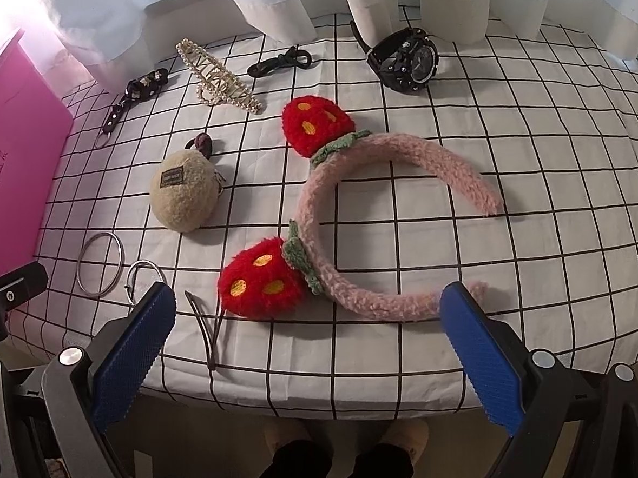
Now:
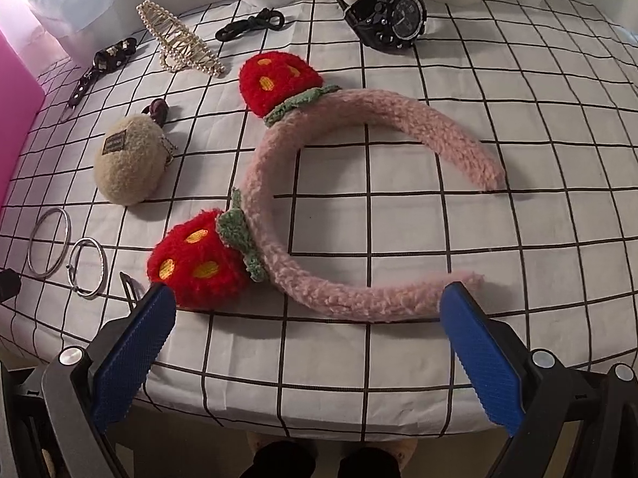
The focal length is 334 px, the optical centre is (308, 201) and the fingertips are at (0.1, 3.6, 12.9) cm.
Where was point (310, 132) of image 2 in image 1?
[347, 169]
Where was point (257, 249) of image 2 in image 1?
[315, 269]
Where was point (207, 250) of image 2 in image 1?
[275, 272]
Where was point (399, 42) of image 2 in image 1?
[415, 85]
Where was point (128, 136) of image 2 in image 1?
[185, 172]
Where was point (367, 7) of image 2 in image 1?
[386, 52]
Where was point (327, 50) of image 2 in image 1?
[352, 90]
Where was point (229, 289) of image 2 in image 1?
[293, 301]
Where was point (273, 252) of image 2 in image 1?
[327, 271]
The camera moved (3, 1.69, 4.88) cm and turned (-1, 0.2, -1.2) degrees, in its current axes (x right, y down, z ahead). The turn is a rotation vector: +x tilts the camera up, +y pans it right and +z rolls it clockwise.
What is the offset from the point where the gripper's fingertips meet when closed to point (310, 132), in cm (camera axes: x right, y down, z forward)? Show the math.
In image 1: (347, 169)
Lens distortion: small
Corrected for the turn = (347, 169) rotated by (1, -0.2, 1.2) degrees = (347, 164)
Shift in x = 347 - 310 = 37 px
Pixels from centre = 347 - 308 = 39 px
Depth = (focal length * move right - pixels from centre * move ahead) / shift = (334 * 3 - 39 * 4.88) / 37 = (1002 - 190.32) / 37 = 811.68 / 37 = 21.9 cm
Right of the camera = (x - centre x) * depth / focal length = (310 - 308) * 21.9 / 334 = 0.1 cm
Down from the camera = (y - centre y) * depth / focal length = (132 - 201) * 21.9 / 334 = -4.5 cm
Offset = (right, down, depth) - fingertips = (0.1, -4.5, 21.9) - (0.1, 3.6, 12.9) = (0.0, -8.1, 9.0) cm
Would closing now pinch that exact spot? no
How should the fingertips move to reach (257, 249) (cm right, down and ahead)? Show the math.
In image 1: (315, 269)
Lens distortion: small
Corrected for the turn = (315, 269) rotated by (1, -0.2, 1.2) degrees = (312, 263)
Shift in x = 312 - 257 = 55 px
Pixels from centre = 312 - 308 = 4 px
Depth = (focal length * move right - pixels from centre * move ahead) / shift = (334 * 3 - 4 * 4.88) / 55 = (1002 - 19.52) / 55 = 982.48 / 55 = 17.9 cm
Right of the camera = (x - centre x) * depth / focal length = (257 - 308) * 17.9 / 334 = -2.7 cm
Down from the camera = (y - centre y) * depth / focal length = (249 - 201) * 17.9 / 334 = 2.6 cm
Offset = (right, down, depth) - fingertips = (-2.7, 2.6, 17.9) - (0.1, 3.6, 12.9) = (-2.8, -1.0, 5.0) cm
Would closing now pinch that exact spot? no
